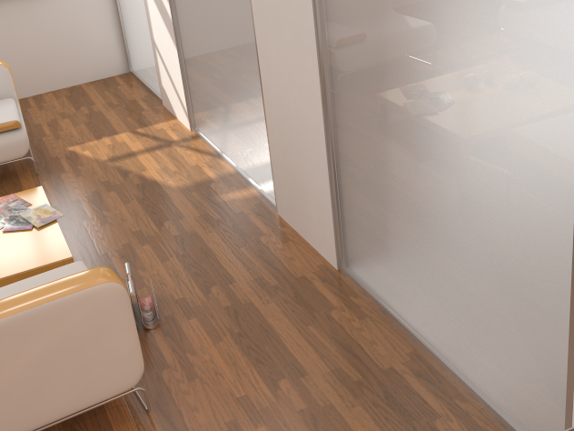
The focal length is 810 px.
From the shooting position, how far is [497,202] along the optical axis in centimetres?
262

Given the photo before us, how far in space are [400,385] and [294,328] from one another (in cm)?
58

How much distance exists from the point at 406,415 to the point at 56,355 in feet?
4.25

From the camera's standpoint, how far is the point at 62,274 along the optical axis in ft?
11.5

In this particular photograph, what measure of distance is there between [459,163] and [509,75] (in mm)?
453

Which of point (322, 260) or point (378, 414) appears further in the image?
point (322, 260)

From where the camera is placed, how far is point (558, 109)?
2.23m

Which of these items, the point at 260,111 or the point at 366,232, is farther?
the point at 260,111

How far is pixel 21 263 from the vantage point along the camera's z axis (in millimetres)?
4042

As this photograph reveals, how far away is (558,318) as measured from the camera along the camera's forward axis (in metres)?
2.52

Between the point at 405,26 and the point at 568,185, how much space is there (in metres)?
0.84

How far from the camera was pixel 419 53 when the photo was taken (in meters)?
2.76

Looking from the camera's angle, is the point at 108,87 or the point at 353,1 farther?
the point at 108,87

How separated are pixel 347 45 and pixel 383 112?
1.08 ft

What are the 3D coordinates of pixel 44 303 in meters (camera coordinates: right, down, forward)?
(-0.84, 0.30, 2.76)

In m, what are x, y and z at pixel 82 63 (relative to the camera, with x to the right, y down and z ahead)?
(-1.84, -1.37, 7.08)

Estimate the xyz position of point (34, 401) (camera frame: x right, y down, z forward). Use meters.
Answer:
(-0.90, 0.67, 2.87)

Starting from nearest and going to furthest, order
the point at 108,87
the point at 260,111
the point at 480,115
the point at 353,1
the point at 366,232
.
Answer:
the point at 480,115, the point at 353,1, the point at 366,232, the point at 260,111, the point at 108,87

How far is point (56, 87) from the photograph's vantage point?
7063mm

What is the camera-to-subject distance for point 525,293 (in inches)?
104

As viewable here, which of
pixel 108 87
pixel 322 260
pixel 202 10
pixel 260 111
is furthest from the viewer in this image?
pixel 108 87

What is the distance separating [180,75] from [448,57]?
3.32m

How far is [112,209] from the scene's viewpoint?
4.82 m
